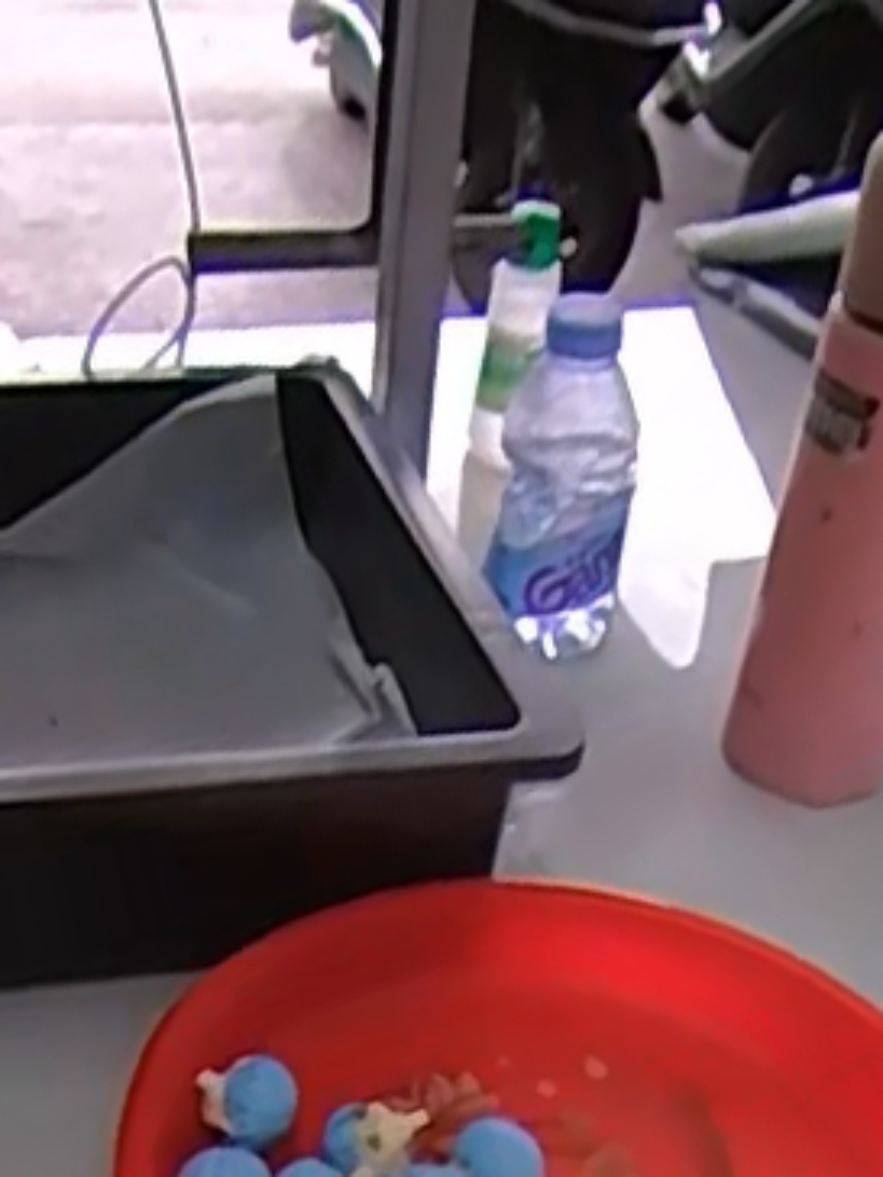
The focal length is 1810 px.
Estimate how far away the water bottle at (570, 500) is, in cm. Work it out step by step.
Edge pixels: (590, 296), (542, 656)
True size ≈ 15.5 cm
Apparent size = √((590 - 542)² + (656 - 296)²) = 363 px
Depth = focal length · true size / apparent size = 1810 · 15.5 / 363 = 77.3 cm
